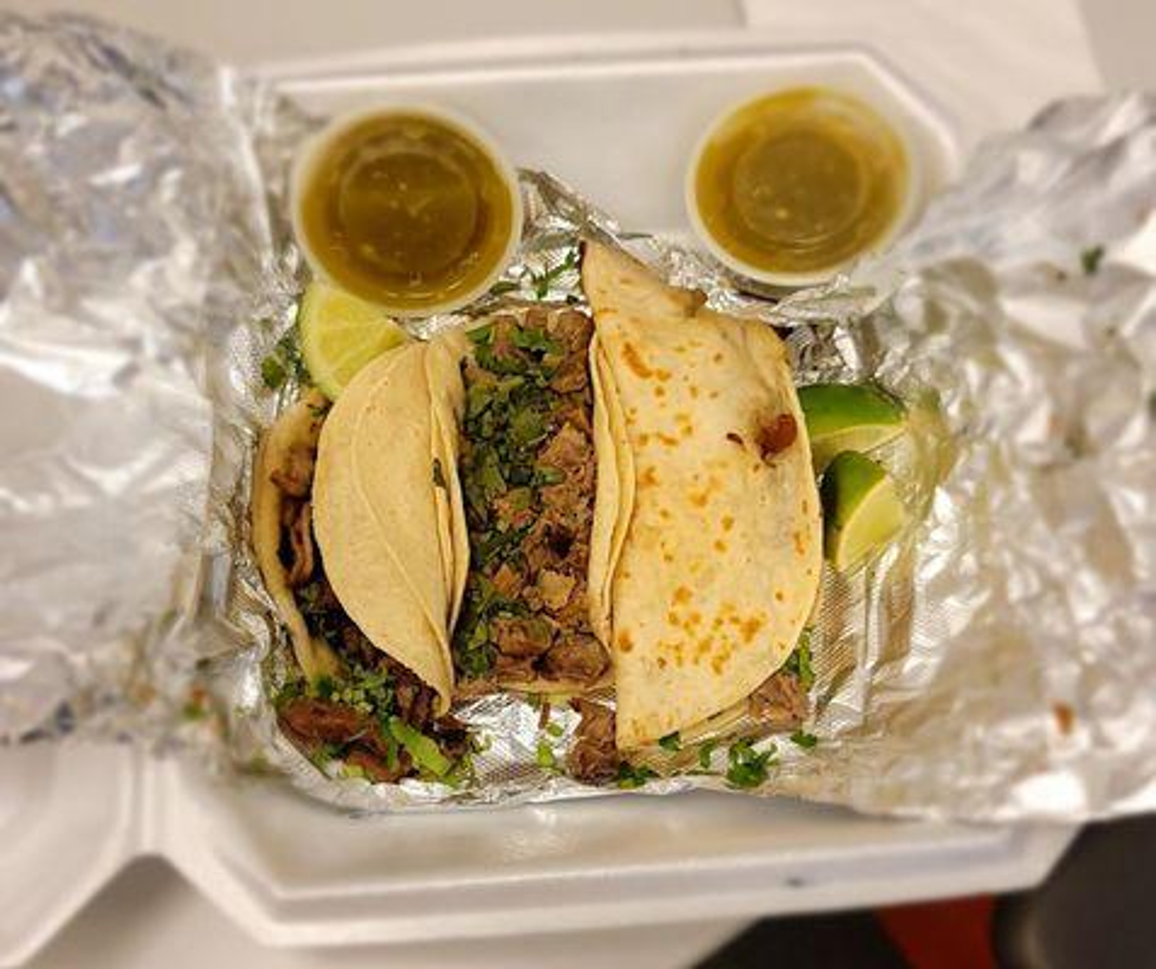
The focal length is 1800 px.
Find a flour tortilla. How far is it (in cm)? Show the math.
Location: (699, 502)
Edge pixels: (674, 289), (713, 711)
Size in the image = sqrt((713 - 674)**2 + (711 - 289)**2) = 424 px
Actual size ~ 12.3 cm
Depth = focal length * actual size / size in the image = 1800 * 12.3 / 424 = 52.2 cm
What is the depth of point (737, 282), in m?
0.588
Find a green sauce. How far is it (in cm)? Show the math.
Location: (405, 211)
Edge pixels: (301, 192), (512, 231)
Size in the image = sqrt((512 - 301)**2 + (231 - 192)**2) = 215 px
Actual size ~ 6.9 cm
Depth = focal length * actual size / size in the image = 1800 * 6.9 / 215 = 57.8 cm
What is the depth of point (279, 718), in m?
0.528
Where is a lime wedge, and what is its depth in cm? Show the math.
Location: (342, 335)
Edge pixels: (335, 287), (340, 393)
Size in the image = sqrt((340 - 335)**2 + (393 - 287)**2) = 106 px
Actual size ~ 3.3 cm
Depth = focal length * actual size / size in the image = 1800 * 3.3 / 106 = 56.0 cm
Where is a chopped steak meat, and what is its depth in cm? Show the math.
Location: (527, 502)
Edge pixels: (527, 677), (536, 308)
Size in the image = sqrt((536 - 527)**2 + (677 - 308)**2) = 369 px
Actual size ~ 11.1 cm
Depth = focal length * actual size / size in the image = 1800 * 11.1 / 369 = 54.1 cm
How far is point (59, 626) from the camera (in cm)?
47.8
